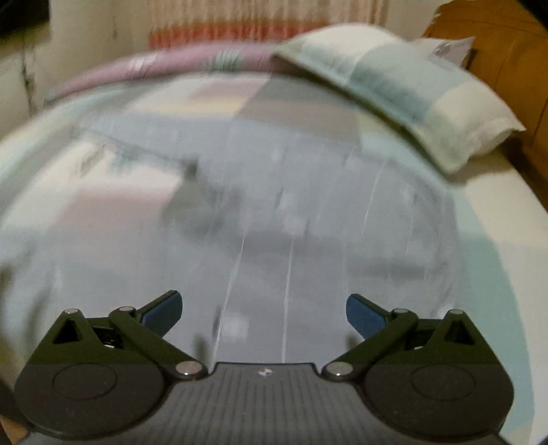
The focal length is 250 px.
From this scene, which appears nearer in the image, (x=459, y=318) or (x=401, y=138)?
(x=459, y=318)

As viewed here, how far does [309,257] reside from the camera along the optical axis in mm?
213

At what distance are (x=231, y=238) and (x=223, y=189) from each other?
0.254 ft

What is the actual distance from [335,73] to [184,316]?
633 millimetres

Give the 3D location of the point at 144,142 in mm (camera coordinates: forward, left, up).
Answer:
(385, 217, 160)

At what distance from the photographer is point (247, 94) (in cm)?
56.1

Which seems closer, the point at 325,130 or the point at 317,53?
the point at 325,130

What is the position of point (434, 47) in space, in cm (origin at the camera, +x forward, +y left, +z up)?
(70.4, -72.4, 81.7)

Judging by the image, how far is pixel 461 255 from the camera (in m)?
0.209

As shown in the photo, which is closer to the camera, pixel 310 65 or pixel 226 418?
pixel 226 418

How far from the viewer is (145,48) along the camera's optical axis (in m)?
1.946

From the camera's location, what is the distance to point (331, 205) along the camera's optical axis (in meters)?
0.261

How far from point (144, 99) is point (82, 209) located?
19.06 inches

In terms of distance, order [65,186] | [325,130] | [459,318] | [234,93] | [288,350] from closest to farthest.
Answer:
[459,318] → [288,350] → [65,186] → [325,130] → [234,93]

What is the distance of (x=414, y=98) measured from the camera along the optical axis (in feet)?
1.201

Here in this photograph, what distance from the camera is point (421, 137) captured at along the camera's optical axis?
0.351 meters

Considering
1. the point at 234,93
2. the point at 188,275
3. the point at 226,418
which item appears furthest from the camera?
the point at 234,93

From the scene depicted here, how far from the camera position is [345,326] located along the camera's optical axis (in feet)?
0.567

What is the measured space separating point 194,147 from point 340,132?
247mm

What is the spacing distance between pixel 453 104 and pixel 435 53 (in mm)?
767

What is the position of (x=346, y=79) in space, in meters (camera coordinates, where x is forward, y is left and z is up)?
(0.512, -0.185, 0.373)

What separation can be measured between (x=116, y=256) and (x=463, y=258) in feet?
1.153

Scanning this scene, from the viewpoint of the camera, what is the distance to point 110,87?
31.08 inches
